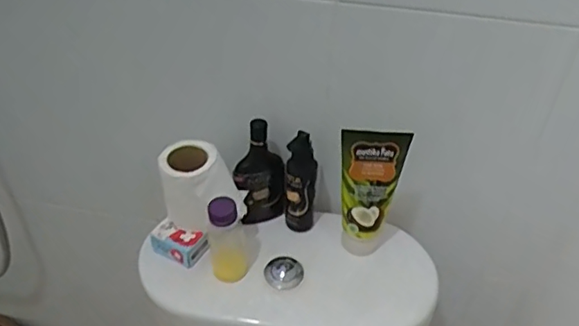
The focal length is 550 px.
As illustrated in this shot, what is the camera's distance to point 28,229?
1091 mm

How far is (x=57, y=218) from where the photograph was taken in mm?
1058

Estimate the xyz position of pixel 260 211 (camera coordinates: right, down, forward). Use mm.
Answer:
(-39, 64, 740)

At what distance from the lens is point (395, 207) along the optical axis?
0.836 metres

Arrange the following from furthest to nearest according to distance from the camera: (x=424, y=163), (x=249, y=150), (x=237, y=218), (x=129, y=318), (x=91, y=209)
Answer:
(x=129, y=318)
(x=91, y=209)
(x=424, y=163)
(x=249, y=150)
(x=237, y=218)

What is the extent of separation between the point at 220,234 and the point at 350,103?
0.774 feet

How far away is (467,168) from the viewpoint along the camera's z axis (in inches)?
32.79

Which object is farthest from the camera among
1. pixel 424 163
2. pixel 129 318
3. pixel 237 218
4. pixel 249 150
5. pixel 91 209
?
pixel 129 318

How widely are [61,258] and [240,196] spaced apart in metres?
0.670

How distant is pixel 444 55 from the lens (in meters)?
0.753

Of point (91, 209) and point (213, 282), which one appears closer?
point (213, 282)

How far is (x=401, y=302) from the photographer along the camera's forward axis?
2.158 ft

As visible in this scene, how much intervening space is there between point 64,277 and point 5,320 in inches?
8.50

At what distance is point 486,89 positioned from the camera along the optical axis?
0.786m

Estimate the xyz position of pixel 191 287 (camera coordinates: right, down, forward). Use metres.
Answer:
(-0.124, 0.158, 0.701)

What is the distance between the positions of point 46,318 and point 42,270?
6.32 inches

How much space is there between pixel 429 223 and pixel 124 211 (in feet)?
1.958

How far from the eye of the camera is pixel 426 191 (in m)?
0.835

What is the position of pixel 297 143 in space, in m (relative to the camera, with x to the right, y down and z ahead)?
(0.010, -0.024, 0.662)

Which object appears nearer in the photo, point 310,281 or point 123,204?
point 310,281

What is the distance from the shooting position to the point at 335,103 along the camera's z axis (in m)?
0.706

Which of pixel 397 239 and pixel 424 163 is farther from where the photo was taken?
pixel 424 163

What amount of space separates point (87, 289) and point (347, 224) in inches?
32.64
